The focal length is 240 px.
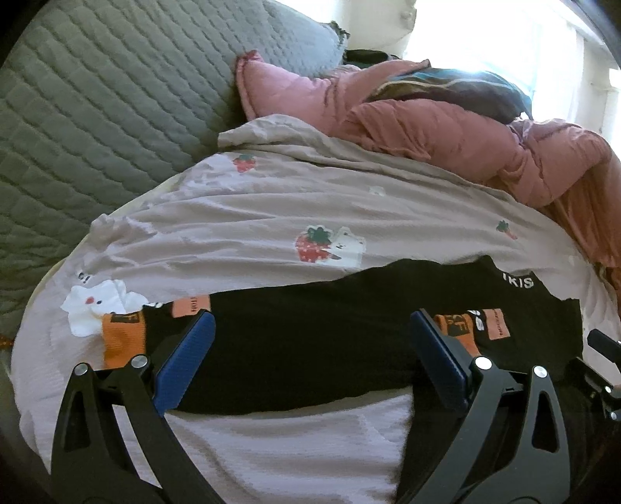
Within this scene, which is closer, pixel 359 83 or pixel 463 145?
pixel 463 145

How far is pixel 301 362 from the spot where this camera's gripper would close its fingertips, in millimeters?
85

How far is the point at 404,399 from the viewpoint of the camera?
0.556 ft

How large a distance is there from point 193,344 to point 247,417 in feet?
0.36

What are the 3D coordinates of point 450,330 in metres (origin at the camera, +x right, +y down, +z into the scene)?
(0.153, 0.090, 0.217)

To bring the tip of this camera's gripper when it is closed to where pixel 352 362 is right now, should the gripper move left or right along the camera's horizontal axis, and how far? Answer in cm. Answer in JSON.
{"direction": "right", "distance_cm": 3.7}

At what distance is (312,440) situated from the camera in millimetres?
134

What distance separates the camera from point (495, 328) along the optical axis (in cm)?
22.2

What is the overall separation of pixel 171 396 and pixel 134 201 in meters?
0.43

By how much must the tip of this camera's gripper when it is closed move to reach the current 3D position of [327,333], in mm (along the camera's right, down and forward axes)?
(17, 45, 83)

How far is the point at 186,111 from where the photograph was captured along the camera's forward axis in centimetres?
42.4

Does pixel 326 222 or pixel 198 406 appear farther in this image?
pixel 326 222

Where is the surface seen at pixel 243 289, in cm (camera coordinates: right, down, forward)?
(-7.1, 4.4, 24.6)

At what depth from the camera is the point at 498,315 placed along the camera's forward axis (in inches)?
9.33

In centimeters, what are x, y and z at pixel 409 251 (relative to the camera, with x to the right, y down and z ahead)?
(14.3, 0.5, 32.3)

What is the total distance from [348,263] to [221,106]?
20.97 inches

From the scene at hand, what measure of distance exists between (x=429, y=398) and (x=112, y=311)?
1.058 feet

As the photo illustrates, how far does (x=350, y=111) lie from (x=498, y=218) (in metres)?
0.42

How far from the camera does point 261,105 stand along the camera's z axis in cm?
52.3

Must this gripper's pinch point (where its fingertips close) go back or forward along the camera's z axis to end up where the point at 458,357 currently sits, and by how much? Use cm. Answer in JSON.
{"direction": "back", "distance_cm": 6.4}

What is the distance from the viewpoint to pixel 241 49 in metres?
0.50

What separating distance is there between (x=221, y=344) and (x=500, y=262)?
435 mm

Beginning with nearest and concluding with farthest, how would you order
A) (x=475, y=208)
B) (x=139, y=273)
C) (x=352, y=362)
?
(x=352, y=362) < (x=139, y=273) < (x=475, y=208)

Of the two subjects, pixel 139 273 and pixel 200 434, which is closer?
pixel 200 434

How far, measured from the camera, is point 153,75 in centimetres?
30.5

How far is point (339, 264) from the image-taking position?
0.948 feet

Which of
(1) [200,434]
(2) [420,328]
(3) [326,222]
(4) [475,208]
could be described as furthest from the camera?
(4) [475,208]
